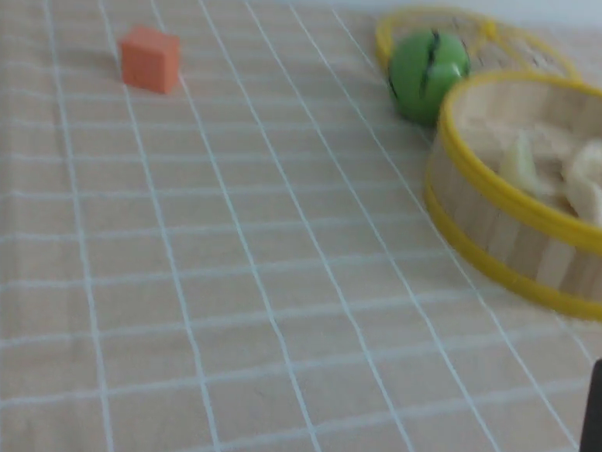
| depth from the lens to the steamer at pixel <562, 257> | 44 centimeters. |
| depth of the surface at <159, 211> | 47 centimeters. |
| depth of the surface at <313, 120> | 59 centimeters. |
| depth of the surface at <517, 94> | 59 centimeters. |
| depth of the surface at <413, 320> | 43 centimeters. |
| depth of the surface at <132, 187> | 48 centimeters. |
